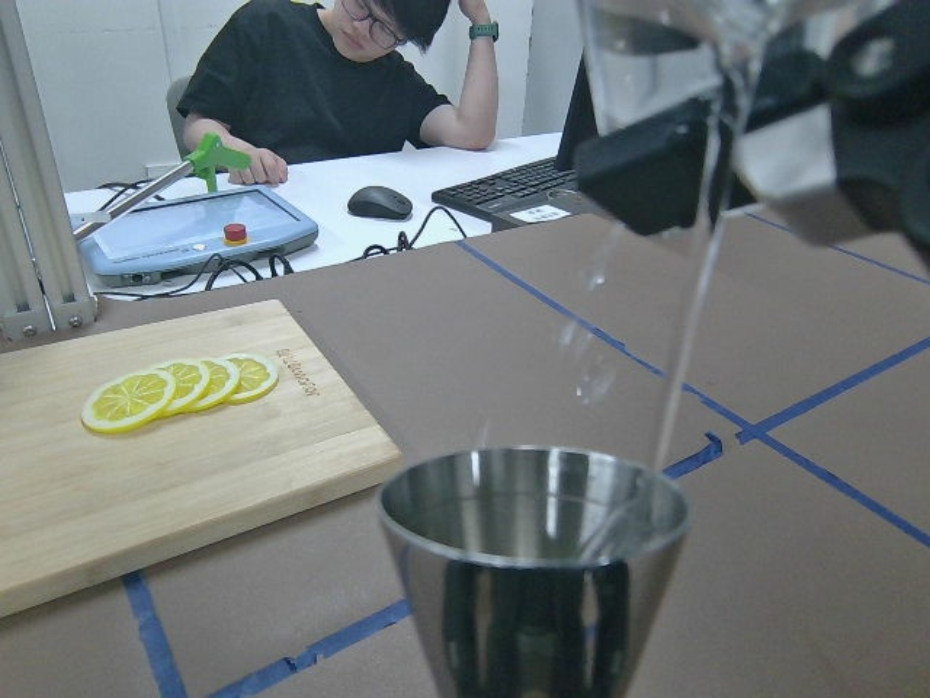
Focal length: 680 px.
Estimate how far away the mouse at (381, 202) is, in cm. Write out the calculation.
Real size ~ 10.1 cm
Endpoints: (348, 202), (410, 202)
Size in the image = 410 - 348 = 62 px
Distance = focal length * real size / size in the image = 680 * 10.1 / 62 = 110.8 cm
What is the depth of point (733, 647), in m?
0.330
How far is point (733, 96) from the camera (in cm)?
9.1
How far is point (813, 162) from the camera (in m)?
0.084
